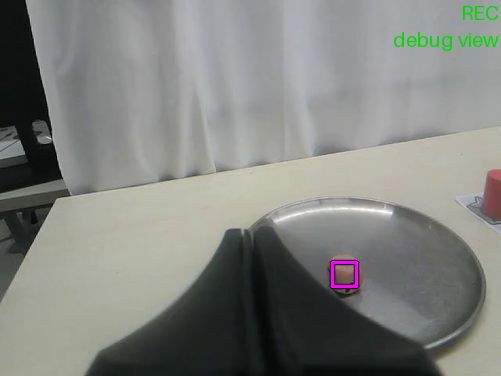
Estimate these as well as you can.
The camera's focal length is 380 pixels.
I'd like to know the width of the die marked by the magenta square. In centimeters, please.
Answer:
3.4
